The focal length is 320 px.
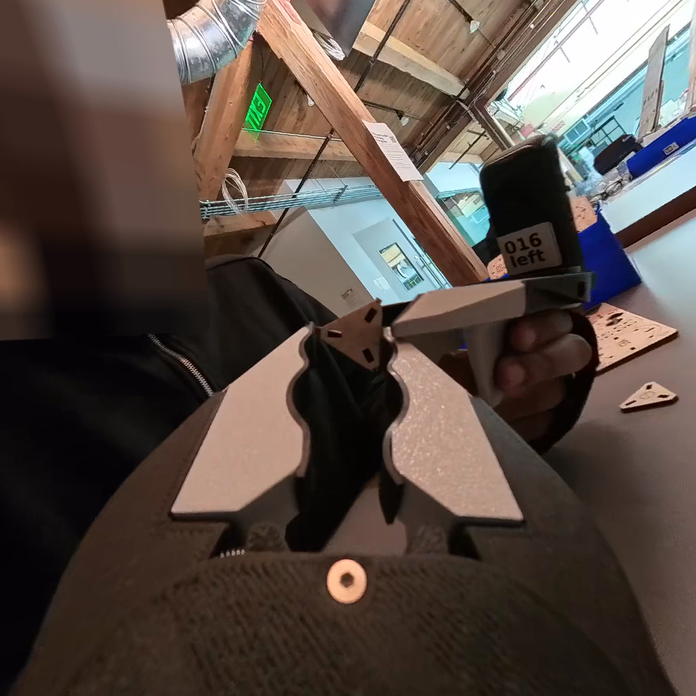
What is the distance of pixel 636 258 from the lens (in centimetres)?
50.3

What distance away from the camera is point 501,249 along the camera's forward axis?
23.6cm

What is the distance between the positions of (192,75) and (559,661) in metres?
2.55

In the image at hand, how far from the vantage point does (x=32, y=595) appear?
0.658 ft

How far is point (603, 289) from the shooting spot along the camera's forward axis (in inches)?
16.57

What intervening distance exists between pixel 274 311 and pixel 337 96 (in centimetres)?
212.4

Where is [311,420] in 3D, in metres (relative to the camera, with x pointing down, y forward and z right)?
(0.084, 0.369, -0.042)

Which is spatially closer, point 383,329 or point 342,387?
point 383,329

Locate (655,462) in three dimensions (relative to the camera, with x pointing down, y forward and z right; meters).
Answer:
(0.060, 0.167, 0.160)

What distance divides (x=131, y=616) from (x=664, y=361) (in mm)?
324

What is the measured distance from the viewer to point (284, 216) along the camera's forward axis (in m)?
4.83

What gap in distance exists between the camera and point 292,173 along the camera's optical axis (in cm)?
460.6

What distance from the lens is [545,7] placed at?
4.55m

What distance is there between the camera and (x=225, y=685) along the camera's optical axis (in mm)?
39

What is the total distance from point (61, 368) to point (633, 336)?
48.2 cm

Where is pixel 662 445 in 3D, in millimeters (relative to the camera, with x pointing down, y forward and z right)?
(53, 174, 170)

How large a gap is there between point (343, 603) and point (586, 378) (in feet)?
0.70

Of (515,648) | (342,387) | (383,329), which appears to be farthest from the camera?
(342,387)

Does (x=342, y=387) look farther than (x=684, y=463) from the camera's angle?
Yes

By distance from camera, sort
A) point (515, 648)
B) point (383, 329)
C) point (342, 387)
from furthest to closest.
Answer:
point (342, 387) → point (383, 329) → point (515, 648)

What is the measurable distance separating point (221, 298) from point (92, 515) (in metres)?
0.24

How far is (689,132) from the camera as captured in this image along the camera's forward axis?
139.4 cm
